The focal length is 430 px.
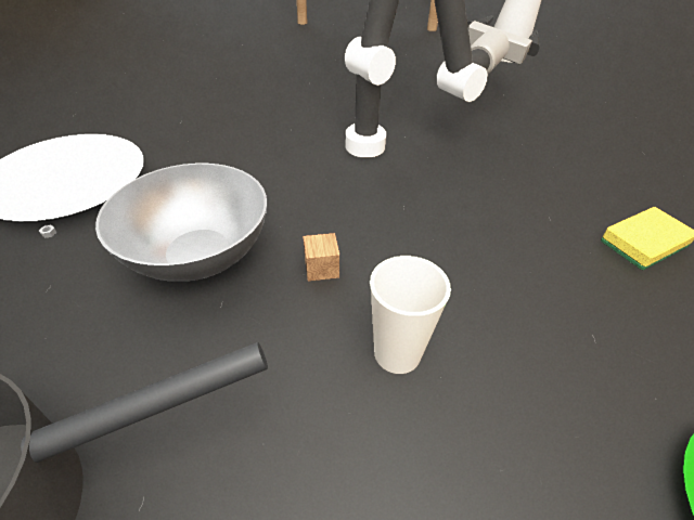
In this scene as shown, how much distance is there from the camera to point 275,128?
0.810 m

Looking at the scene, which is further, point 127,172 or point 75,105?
point 75,105

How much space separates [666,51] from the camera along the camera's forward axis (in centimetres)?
115.0

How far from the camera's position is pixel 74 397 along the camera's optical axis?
420mm

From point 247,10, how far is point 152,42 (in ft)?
1.205

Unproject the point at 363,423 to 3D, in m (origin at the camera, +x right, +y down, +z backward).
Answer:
(0.016, 0.155, -0.407)

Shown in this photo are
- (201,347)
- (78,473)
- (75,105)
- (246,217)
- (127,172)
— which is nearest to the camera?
(78,473)

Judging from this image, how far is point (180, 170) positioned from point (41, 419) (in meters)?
0.354

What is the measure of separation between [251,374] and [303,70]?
2.863ft

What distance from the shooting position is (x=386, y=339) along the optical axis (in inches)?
15.84

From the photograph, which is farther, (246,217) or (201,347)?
(246,217)

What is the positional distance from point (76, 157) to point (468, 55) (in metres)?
0.657

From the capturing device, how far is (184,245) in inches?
22.47

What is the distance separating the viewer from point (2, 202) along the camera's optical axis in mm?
618

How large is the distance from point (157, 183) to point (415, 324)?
1.341ft

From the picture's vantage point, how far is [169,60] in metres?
1.042

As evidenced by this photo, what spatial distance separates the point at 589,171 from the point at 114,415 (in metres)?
0.757

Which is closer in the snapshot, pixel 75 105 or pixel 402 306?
pixel 402 306

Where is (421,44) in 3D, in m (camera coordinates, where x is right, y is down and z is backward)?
(0.199, -0.578, -1.151)

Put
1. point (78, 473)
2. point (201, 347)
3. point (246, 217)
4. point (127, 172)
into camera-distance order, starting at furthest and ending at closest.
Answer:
1. point (127, 172)
2. point (246, 217)
3. point (201, 347)
4. point (78, 473)

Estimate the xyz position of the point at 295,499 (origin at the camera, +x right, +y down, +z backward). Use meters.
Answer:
(-0.043, 0.201, -0.359)

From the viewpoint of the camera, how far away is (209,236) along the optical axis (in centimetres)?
58.4

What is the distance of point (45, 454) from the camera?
0.297 meters
